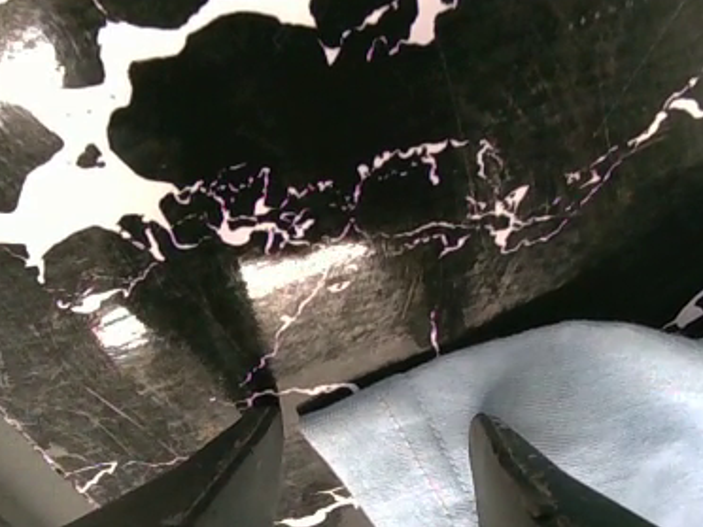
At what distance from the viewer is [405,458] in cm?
15.1

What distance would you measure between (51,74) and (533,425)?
0.105 m

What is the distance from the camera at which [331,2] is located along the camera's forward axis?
10.3 cm

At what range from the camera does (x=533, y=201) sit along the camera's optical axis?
0.127 m

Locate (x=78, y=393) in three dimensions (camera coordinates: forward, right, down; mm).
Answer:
(136, -50, 24)

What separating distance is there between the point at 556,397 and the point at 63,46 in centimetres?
10.3

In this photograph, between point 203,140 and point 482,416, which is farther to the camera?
point 482,416

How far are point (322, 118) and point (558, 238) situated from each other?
0.049 metres

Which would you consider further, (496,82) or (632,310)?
(632,310)

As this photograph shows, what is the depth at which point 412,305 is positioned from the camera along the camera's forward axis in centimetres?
13.5

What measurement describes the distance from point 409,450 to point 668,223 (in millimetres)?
67

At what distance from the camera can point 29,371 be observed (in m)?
0.131

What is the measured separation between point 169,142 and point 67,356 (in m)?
0.045

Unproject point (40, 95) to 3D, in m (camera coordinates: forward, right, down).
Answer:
(0.104, -0.042, -0.023)

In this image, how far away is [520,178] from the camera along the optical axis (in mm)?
124

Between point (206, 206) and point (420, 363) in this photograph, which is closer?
point (206, 206)

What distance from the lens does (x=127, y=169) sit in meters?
0.113

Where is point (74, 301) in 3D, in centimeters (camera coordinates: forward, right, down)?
(12.4, -4.6, 0.6)

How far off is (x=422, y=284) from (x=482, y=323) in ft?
0.055

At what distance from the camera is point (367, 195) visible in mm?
121

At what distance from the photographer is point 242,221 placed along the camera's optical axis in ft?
0.396
